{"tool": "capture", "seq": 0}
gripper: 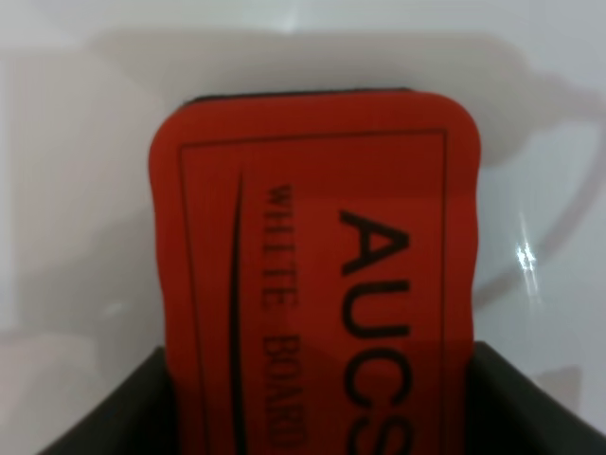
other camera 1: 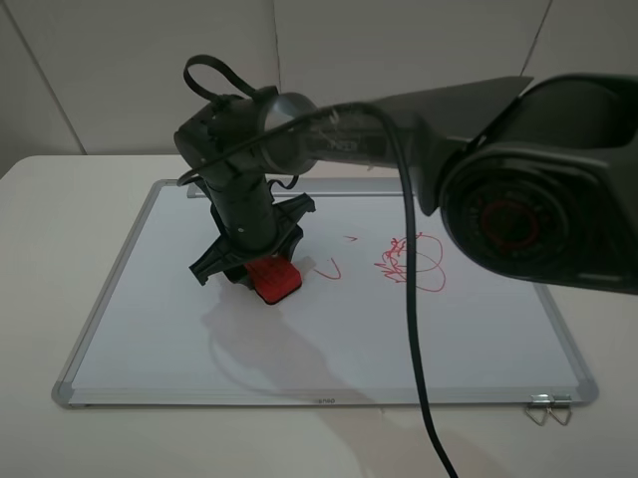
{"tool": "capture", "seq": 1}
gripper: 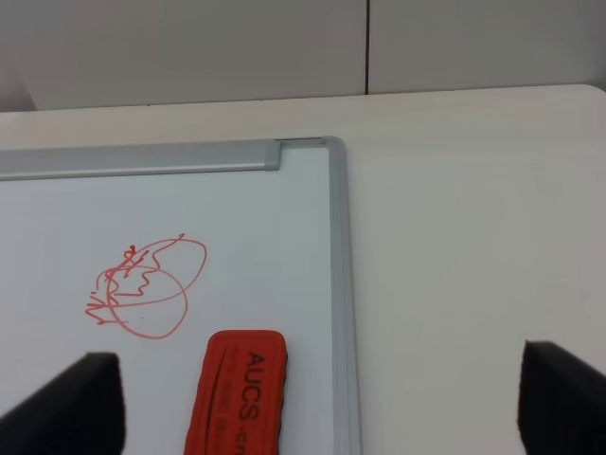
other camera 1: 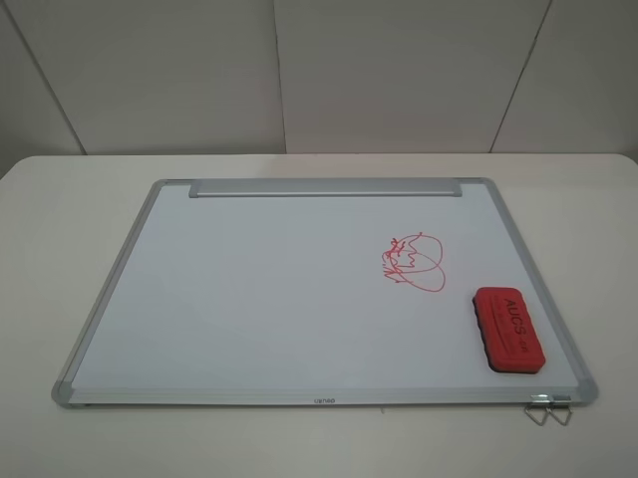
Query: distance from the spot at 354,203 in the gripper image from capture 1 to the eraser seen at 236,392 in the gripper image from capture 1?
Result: 0.23 m
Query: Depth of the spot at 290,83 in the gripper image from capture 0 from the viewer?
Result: Approximately 0.13 m.
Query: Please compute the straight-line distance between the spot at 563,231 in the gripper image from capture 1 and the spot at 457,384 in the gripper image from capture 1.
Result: About 0.18 m apart.
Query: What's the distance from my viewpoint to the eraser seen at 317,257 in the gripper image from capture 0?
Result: Around 0.09 m.
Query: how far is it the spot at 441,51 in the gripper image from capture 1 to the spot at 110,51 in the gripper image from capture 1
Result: Around 0.37 m, point to point.
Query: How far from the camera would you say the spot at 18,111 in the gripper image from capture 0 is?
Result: 0.12 m, roughly.
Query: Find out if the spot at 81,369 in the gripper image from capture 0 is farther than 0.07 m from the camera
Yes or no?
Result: Yes.
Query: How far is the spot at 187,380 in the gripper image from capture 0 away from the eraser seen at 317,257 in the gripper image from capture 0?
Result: ~0.03 m
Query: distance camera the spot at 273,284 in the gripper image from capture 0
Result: Roughly 0.09 m.
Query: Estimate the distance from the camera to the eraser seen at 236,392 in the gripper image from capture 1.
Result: Close to 0.39 m.
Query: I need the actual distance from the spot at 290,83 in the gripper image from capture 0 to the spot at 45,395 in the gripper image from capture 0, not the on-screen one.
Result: Looks like 0.09 m.
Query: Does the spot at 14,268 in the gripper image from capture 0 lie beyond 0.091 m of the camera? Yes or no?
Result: Yes.
